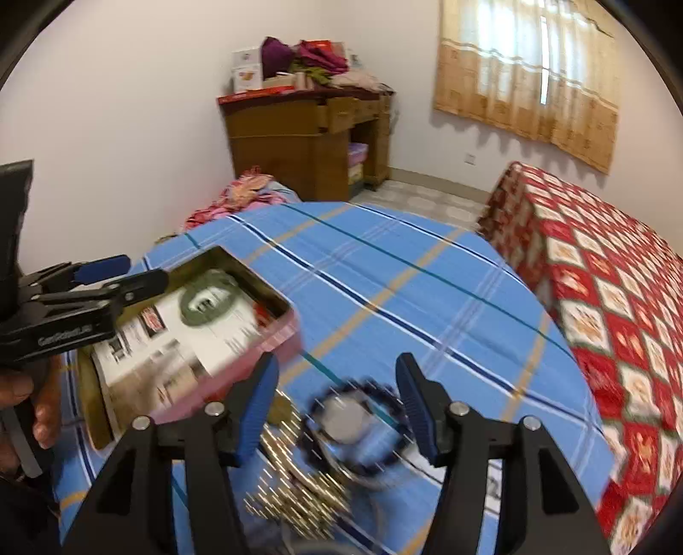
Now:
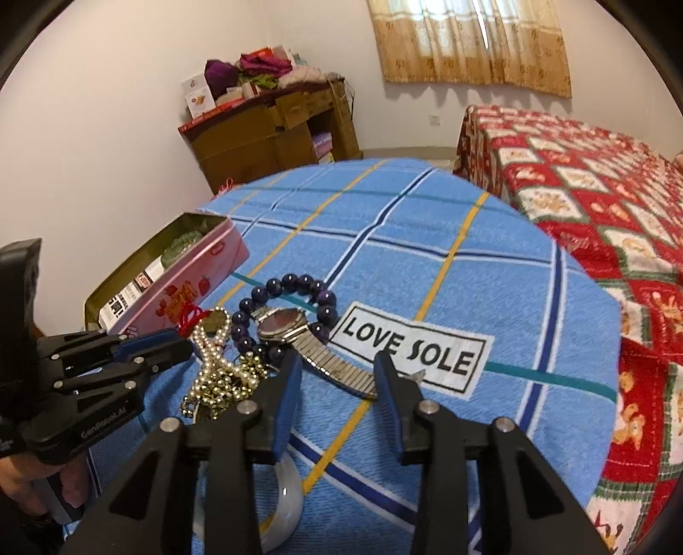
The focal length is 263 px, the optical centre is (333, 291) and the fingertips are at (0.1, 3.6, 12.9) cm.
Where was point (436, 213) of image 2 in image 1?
[510, 336]
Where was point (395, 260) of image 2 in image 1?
[472, 386]
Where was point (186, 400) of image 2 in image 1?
[253, 500]
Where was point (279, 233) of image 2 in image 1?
[347, 303]
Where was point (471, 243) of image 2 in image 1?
[535, 383]
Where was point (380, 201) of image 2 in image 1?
[456, 298]
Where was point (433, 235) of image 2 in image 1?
[505, 364]
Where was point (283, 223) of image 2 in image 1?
[350, 288]
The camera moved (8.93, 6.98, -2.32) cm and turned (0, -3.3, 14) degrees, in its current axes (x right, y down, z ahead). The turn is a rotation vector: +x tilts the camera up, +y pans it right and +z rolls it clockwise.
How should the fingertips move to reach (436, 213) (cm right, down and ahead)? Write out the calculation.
Match in image 1: (510, 336)
Lens distortion: too large to triangulate
Depth ≈ 21.8 cm
Right of the camera ≈ 9.3 cm
Down from the camera ≈ -7.1 cm
From the fingertips = (right, down, depth) − fingertips = (9.3, -7.1, 21.8) − (0.1, 3.6, 12.9) = (9.2, -10.7, 8.9) cm
If I closed now, would that point be between the fingertips? no
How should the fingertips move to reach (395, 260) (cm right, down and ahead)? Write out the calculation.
Match in image 1: (472, 386)
Lens distortion: too large to triangulate
Depth ≈ 19.4 cm
Right of the camera = (x − centre x) × depth / focal length = (395 − 333) × 19.4 / 263 = 4.6 cm
Down from the camera = (y − centre y) × depth / focal length = (260 − 291) × 19.4 / 263 = -2.3 cm
From the fingertips = (right, down, depth) − fingertips = (4.6, -2.3, 19.4) − (0.1, 3.6, 12.9) = (4.5, -5.9, 6.5) cm
If I closed now, would that point be between the fingertips? no
